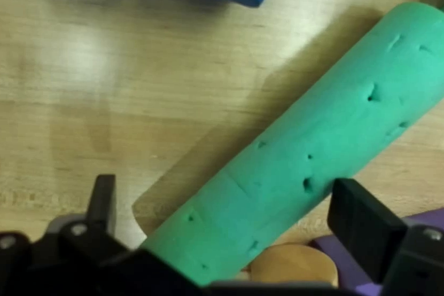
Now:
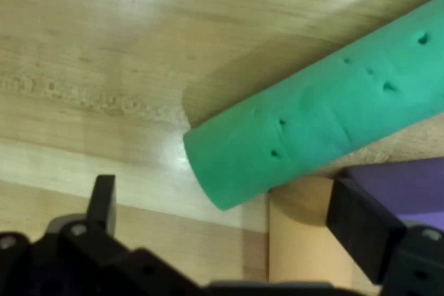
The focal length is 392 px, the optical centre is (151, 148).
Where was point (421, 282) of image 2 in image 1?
on the gripper
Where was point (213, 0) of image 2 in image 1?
[175, 107]
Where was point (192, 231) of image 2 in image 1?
out of view
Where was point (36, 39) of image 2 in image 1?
[15, 156]
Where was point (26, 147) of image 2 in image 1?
hidden
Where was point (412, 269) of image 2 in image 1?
on the gripper
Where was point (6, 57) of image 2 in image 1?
out of view
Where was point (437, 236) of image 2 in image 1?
on the gripper
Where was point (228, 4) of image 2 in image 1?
[188, 109]
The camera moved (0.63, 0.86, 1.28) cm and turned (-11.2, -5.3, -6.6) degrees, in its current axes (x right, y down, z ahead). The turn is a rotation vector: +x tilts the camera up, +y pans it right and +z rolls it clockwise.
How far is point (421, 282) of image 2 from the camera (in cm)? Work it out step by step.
Match in image 1: it moves with the camera, so can't triangulate
Depth ≈ 8.8 cm
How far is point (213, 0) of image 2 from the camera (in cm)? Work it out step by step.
Match in image 1: (175, 107)
Lens distortion: small
With the camera's turn undone = (175, 107) rotated by (11.2, 5.3, 6.6) degrees = (223, 32)
Shift in y = 32 − 0 = 32 px
Pixels from centre = 32 − 148 = -116 px
Depth = (focal length × move down − pixels from centre × move ahead) ÷ shift = (392 × 0.86 − (-116) × 1.28) ÷ 32 = (337.12 − (-148.48)) ÷ 32 = 485.6 ÷ 32 = 15.2 cm
